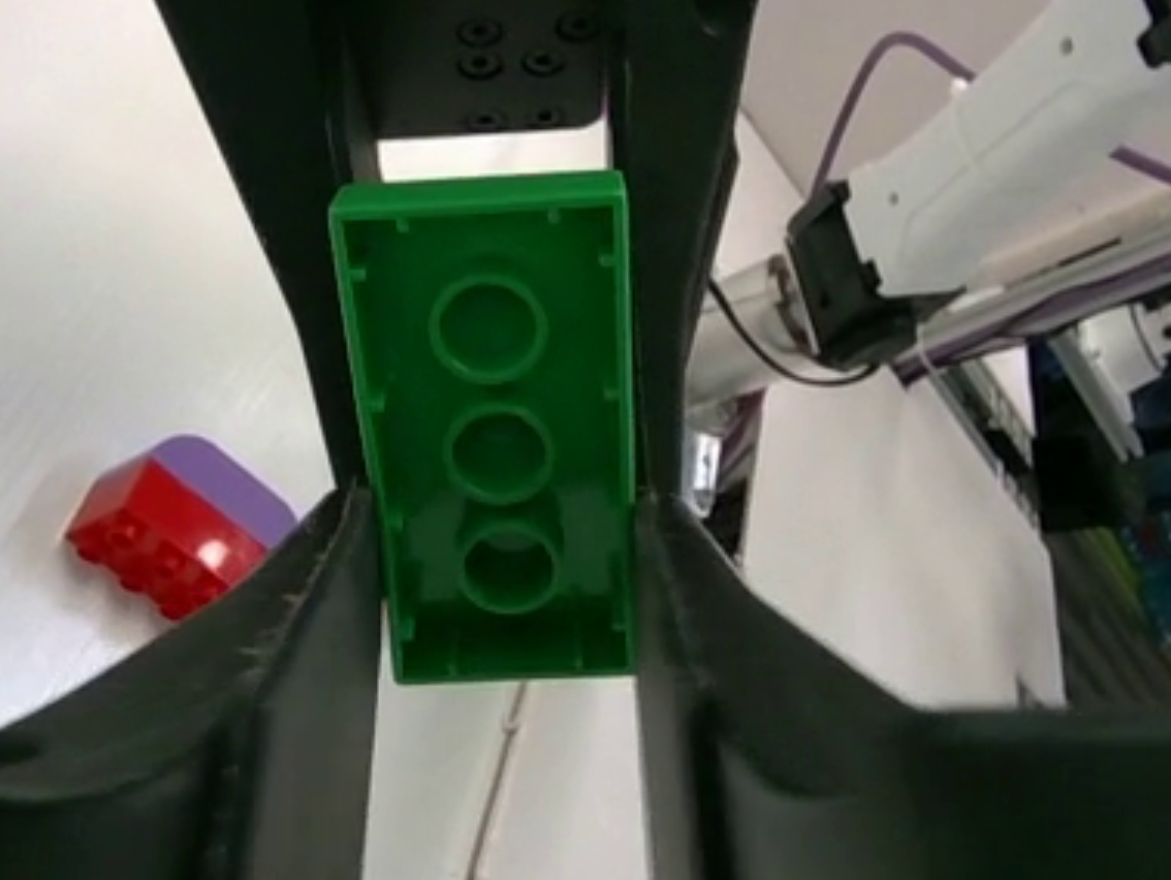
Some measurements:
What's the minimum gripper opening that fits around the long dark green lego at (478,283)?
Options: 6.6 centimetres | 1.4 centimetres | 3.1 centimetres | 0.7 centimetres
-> 3.1 centimetres
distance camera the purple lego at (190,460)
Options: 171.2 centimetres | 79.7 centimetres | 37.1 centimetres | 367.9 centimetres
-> 37.1 centimetres
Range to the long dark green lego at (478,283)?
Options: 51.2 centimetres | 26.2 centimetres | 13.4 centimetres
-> 13.4 centimetres
